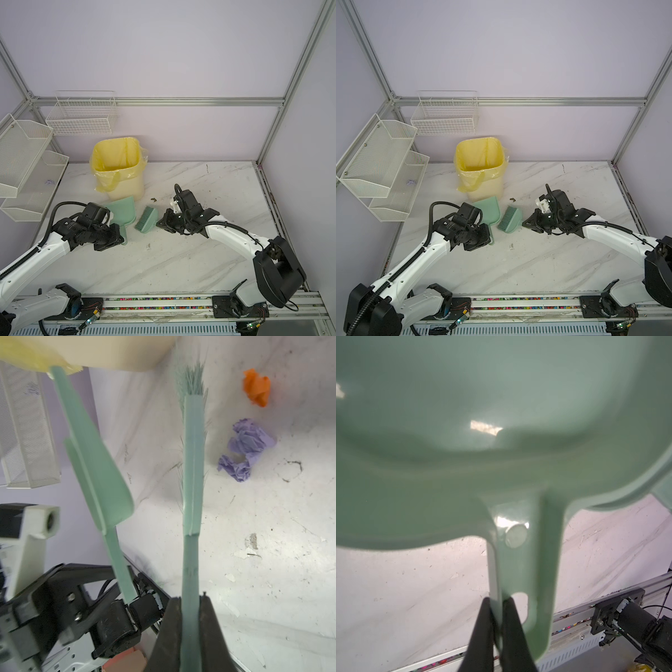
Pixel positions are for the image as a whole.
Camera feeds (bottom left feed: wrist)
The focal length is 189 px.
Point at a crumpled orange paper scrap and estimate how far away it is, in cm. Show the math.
Location: (257, 388)
Endpoints: (242, 387), (270, 387)
Size in pixels = 270 - 242 = 28 px
Real size: about 2.5 cm
Distance = focal length * real size / size in pixels = 189 * 2.5 / 28 = 16.9 cm
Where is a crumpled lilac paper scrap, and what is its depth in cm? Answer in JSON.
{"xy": [248, 448], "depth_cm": 19.4}
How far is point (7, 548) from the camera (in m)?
0.19
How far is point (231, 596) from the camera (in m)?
0.26
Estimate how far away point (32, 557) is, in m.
0.20
